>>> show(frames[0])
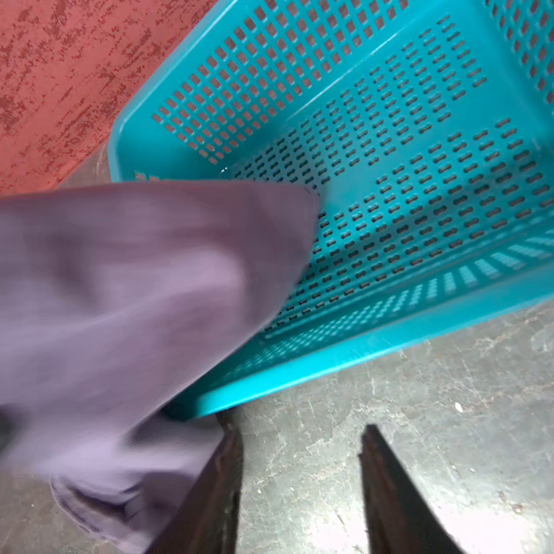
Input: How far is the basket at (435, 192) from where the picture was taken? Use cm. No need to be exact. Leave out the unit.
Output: 25
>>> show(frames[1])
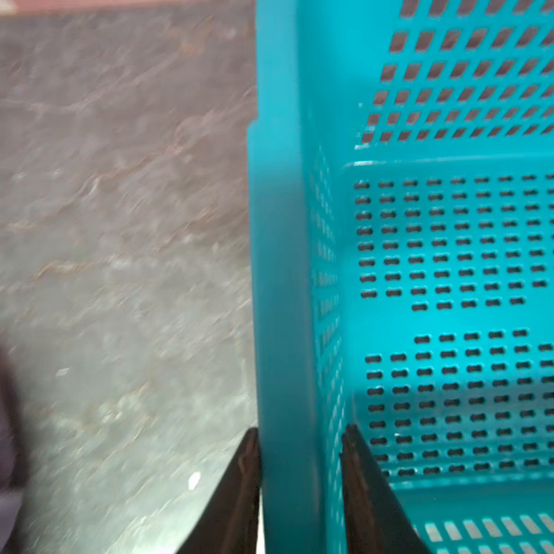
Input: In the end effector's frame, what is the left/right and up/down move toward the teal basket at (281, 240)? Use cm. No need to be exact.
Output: 0 to the left, then 6 up
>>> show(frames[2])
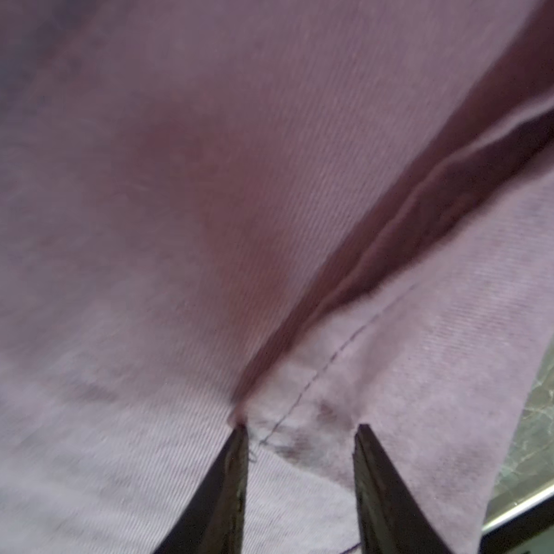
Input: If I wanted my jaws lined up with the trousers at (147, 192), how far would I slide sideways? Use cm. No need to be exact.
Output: 3 to the left
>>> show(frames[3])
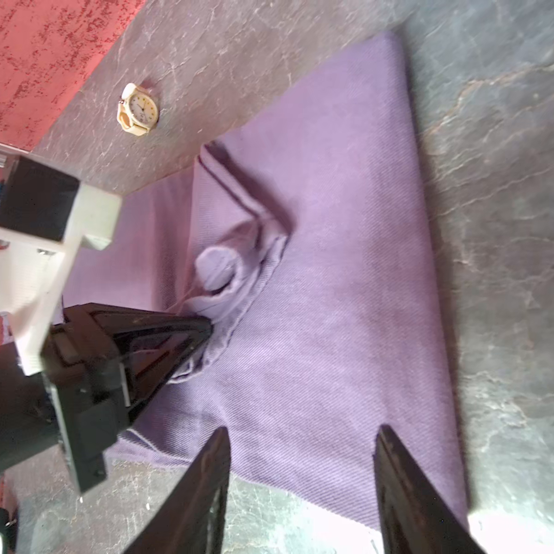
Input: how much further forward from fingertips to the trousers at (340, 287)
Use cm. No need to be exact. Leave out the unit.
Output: 8
